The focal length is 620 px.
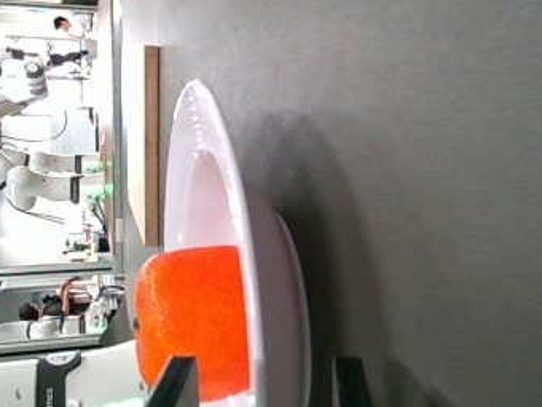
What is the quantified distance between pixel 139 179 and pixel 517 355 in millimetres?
713

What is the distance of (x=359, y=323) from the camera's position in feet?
0.619

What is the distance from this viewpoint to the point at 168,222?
14.19 inches

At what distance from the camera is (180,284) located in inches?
8.44

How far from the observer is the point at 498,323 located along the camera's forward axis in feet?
0.409

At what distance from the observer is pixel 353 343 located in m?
0.194

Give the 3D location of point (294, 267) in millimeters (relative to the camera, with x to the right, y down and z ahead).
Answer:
(8, 21, 205)

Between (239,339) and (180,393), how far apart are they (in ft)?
0.208

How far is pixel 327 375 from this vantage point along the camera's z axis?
0.211 metres

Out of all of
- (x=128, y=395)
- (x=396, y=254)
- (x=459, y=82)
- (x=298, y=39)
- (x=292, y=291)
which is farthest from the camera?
(x=128, y=395)

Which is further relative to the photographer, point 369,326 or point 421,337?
point 369,326

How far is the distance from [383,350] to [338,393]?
0.037 meters

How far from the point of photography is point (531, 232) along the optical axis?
0.375 feet

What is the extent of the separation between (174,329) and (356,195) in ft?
0.248

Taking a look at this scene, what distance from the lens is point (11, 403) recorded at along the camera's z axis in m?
0.762

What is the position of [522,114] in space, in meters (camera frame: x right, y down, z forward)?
(0.048, -0.017, 0.116)

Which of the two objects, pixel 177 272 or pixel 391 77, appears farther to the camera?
pixel 177 272

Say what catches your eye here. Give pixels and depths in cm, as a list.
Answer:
- orange (195,315): 20.9 cm
